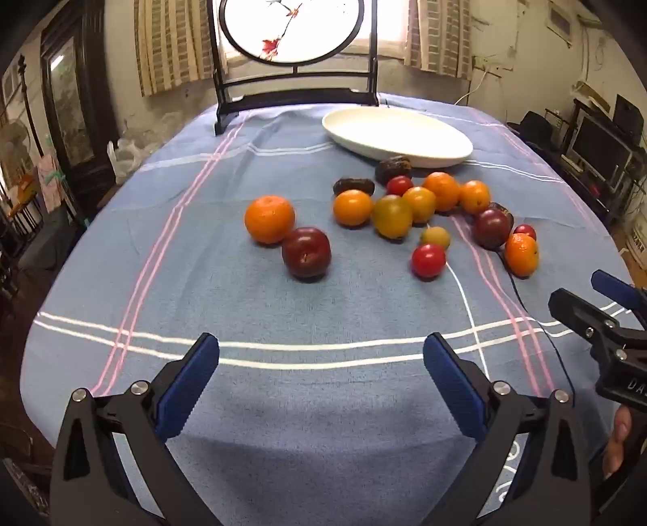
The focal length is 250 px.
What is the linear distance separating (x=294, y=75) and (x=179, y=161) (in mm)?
306

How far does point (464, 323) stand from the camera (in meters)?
0.162

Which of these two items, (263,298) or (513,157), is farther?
(513,157)

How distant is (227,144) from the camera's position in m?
0.382

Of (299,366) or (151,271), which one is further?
(151,271)

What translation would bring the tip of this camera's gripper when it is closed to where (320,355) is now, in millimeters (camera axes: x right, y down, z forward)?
(0, 24, 26)

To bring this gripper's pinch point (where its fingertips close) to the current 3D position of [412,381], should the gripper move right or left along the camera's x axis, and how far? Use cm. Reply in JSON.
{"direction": "right", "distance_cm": 5.9}

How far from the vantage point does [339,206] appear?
0.730 ft

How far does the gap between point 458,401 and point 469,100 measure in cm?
145.0

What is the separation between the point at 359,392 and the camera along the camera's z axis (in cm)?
13.7

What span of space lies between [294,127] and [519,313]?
46.1cm

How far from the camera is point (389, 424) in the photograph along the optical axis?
12.1cm

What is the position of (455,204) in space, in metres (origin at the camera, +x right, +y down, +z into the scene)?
(0.149, -0.069, 0.239)

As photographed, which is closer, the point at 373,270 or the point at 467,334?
the point at 467,334

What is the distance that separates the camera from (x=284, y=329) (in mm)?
170

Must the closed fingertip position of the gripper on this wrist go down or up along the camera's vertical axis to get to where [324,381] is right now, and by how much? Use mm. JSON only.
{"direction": "down", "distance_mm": 37}

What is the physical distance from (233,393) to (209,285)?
9.5cm

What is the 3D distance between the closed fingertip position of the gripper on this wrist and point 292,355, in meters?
0.039

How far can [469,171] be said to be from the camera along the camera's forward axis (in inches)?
12.47

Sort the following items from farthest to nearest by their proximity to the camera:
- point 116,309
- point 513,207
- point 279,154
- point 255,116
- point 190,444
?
point 255,116, point 279,154, point 513,207, point 116,309, point 190,444

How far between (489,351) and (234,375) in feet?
0.587

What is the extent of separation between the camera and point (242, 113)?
1.679 ft

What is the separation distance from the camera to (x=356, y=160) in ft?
1.052

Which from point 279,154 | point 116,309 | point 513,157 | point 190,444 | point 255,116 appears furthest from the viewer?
point 255,116

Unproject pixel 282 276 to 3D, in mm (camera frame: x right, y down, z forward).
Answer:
(-30, 8, 199)

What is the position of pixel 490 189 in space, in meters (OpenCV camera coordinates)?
(0.246, -0.110, 0.285)

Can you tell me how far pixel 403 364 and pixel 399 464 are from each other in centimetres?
6.6
